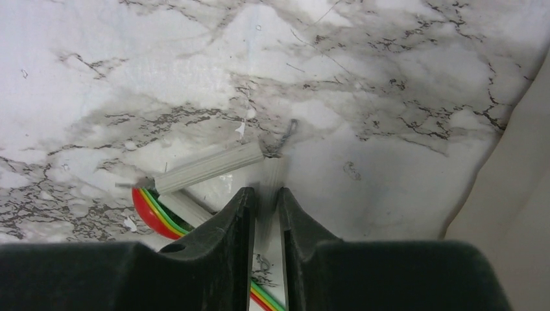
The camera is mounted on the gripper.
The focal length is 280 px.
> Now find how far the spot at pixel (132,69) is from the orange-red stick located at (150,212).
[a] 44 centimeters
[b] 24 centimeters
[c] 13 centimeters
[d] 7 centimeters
[d] 7 centimeters
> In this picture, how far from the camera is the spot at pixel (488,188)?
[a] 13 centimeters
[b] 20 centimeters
[a] 13 centimeters
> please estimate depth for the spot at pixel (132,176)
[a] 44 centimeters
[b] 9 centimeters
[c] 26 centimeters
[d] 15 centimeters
[d] 15 centimeters
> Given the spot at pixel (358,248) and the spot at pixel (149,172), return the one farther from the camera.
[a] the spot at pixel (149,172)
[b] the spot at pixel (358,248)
[a] the spot at pixel (149,172)
